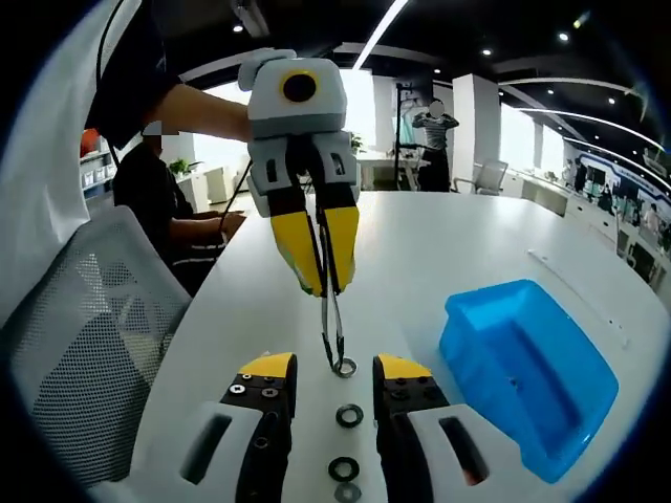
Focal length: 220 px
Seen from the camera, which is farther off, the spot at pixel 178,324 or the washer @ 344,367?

the spot at pixel 178,324

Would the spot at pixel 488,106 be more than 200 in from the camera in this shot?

no

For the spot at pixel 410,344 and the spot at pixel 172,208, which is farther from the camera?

the spot at pixel 172,208

